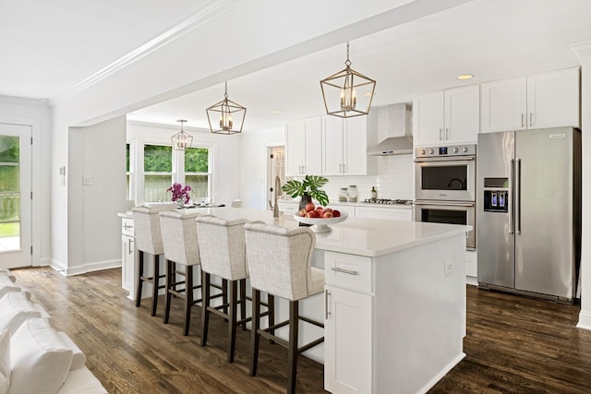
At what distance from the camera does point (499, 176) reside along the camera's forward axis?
4.49m

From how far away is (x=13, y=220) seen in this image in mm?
5684

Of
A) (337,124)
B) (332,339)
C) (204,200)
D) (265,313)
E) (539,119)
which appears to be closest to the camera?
(332,339)

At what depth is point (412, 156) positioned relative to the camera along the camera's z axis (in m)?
6.06

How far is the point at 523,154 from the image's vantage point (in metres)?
4.29

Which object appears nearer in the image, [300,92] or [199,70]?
[199,70]

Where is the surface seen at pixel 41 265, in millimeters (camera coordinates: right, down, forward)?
(-3842, 1032, 5957)

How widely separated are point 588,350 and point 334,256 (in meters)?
2.30

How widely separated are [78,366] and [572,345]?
342 cm

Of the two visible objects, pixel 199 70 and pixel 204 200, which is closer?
pixel 199 70

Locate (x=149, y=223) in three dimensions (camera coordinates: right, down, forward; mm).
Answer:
(-1398, 256, 3768)

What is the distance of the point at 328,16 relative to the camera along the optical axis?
210 centimetres

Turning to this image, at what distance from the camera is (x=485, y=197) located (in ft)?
15.1

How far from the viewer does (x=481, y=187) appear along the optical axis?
183 inches

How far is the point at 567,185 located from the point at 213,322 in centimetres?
375

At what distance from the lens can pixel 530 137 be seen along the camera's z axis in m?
4.24

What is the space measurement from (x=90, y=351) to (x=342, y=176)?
492 cm

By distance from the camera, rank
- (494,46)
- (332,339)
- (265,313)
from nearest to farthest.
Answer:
(332,339)
(265,313)
(494,46)

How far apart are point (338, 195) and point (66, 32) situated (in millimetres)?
4937

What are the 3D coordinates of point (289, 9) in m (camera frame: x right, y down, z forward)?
(-0.04, -1.09, 2.30)

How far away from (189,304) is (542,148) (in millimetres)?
3863

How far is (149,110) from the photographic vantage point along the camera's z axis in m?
6.51

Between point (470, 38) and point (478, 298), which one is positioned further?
point (478, 298)
